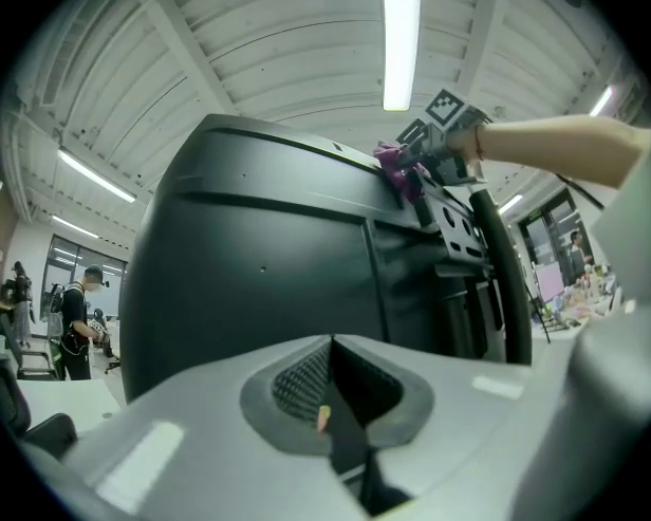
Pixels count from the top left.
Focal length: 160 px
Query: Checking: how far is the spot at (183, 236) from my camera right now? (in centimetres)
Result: Looks like 11.8 centimetres.
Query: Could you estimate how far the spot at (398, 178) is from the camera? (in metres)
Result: I'd say 0.292 metres.
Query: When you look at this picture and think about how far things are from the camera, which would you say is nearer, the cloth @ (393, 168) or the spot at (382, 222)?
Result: The spot at (382, 222) is in front.
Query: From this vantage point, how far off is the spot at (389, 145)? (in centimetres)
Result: I'd estimate 30.1 centimetres.
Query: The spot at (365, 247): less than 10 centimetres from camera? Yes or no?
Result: no
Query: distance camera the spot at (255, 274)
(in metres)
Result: Somewhere near 0.137 metres.
